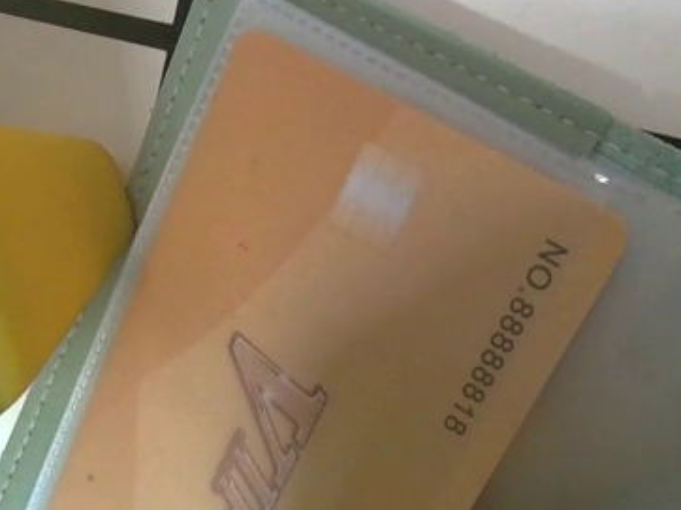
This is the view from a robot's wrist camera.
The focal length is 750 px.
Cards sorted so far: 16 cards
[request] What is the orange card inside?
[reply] The orange card is in a clear plastic sleeve of a green holder.
[request] Is it more than 20 cm from the camera to the point at (x=482, y=228)?
[reply] No.
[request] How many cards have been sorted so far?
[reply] 16 cards
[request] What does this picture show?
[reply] A close-up of an orange card with a printed number and a chip-like square, inside a clear sleeve with a stitched green border, with a yellow object beside it.
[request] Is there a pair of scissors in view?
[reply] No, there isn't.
[request] The tan-orange credit card at (x=335, y=335) is how far from the sage-green card holder at (x=166, y=136)?
[reply] 4.2 cm.
